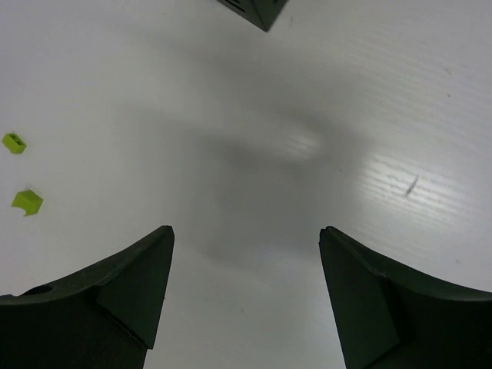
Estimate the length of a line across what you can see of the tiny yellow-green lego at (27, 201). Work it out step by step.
Actual size ~ 1.6 cm
Opposite edges: (22, 208), (34, 193)
Apparent size = sqrt((34 - 22)**2 + (208 - 193)**2) = 19 px
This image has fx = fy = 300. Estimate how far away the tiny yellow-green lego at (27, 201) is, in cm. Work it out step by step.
Distance = focal length * actual size / apparent size = 300 * 1.6 / 19 = 25.3 cm
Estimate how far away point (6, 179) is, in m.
0.27
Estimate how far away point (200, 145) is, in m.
0.22
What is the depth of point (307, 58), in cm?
19.7
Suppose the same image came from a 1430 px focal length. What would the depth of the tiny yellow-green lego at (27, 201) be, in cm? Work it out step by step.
Distance = focal length * actual size / apparent size = 1430 * 1.6 / 19 = 120.4 cm
